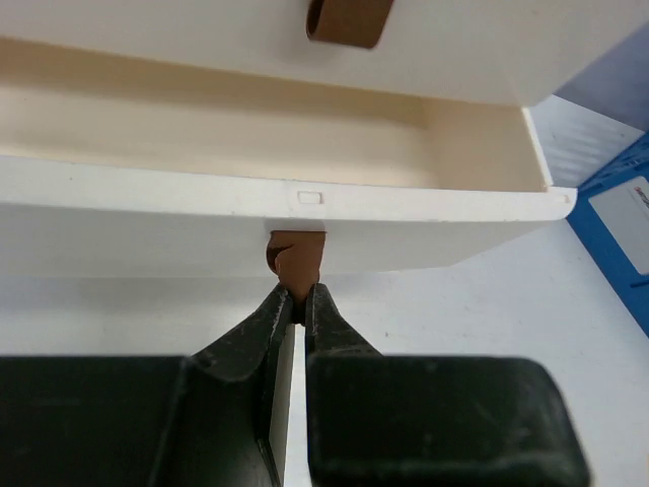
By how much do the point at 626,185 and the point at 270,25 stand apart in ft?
1.235

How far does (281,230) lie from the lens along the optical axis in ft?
0.441

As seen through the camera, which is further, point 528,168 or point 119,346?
point 119,346

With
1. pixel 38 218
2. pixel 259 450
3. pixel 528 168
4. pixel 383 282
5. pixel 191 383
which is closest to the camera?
pixel 191 383

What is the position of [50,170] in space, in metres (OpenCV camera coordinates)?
(-0.071, -0.020, 0.104)

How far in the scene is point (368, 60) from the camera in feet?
0.465

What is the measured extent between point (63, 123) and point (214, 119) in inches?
2.60

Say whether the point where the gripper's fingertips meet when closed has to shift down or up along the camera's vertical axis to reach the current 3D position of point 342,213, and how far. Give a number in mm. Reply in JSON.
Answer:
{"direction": "up", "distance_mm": 28}

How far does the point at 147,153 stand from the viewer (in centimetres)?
18.1

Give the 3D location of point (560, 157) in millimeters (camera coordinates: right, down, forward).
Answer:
(274, -101, 444)

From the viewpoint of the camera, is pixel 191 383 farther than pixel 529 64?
No

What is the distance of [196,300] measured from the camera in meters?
0.256

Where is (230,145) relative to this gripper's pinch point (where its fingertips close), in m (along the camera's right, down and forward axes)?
(-0.038, -0.067, 0.048)

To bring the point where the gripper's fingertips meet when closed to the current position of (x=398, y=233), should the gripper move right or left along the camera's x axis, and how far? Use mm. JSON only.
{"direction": "right", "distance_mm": 36}

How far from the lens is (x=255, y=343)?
8.8 centimetres

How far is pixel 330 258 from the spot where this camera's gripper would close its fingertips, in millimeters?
28

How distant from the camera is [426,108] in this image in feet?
0.824

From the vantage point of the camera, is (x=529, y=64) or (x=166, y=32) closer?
(x=166, y=32)

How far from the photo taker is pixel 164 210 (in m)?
0.112

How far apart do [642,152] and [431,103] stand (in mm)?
276

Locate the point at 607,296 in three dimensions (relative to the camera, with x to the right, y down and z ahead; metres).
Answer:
(0.294, 0.050, 0.398)

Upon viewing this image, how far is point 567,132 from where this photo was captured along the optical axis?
0.464 m

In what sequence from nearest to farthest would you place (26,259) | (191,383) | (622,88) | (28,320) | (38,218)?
(191,383), (38,218), (26,259), (28,320), (622,88)

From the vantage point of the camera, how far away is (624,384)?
0.367 meters

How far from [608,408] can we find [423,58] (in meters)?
0.368

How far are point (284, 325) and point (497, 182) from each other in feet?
0.504

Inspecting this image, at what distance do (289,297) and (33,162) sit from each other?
0.080 metres
